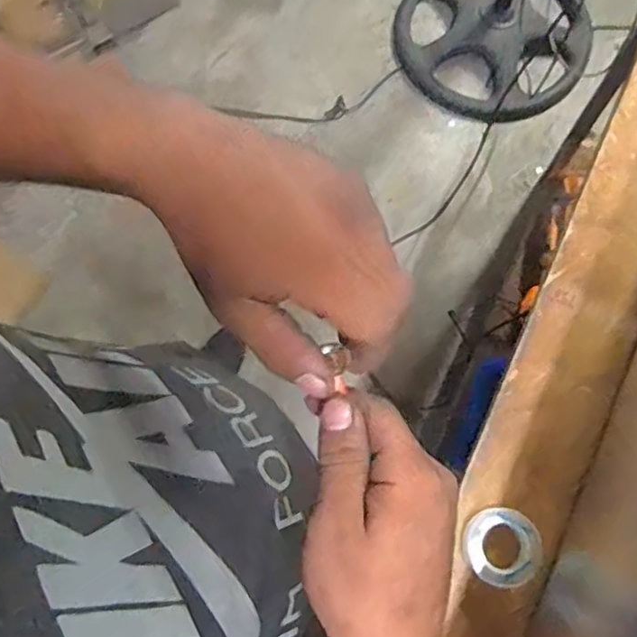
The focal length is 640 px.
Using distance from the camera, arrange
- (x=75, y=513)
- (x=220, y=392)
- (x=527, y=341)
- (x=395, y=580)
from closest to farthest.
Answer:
1. (x=75, y=513)
2. (x=395, y=580)
3. (x=220, y=392)
4. (x=527, y=341)

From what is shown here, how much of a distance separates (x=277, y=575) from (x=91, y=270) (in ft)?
4.393

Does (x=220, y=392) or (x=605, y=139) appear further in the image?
(x=605, y=139)

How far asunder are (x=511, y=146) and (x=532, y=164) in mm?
67

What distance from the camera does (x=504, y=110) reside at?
1.547 meters

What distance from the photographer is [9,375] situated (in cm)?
23.4

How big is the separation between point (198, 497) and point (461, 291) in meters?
1.237

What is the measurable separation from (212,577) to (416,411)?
1131mm

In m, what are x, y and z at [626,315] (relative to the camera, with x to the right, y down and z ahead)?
(0.288, -0.003, 0.594)

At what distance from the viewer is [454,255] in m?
1.490

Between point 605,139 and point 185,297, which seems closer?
point 605,139

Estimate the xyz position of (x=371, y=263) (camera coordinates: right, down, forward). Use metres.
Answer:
(0.022, -0.022, 0.260)

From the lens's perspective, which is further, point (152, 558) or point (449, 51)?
point (449, 51)

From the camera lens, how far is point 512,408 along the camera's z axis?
22.77 inches

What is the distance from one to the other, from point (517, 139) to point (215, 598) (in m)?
1.465

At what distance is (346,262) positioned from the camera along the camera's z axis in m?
0.254

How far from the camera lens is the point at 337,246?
25.5 centimetres

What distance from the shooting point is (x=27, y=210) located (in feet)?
4.929

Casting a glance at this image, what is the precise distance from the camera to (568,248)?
0.619 metres

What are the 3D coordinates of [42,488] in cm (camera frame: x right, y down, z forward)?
(-9.8, 6.0, 22.5)

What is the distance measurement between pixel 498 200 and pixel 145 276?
861mm

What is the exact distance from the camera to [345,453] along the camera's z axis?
0.283m

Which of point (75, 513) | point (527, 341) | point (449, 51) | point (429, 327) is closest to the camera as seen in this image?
point (75, 513)
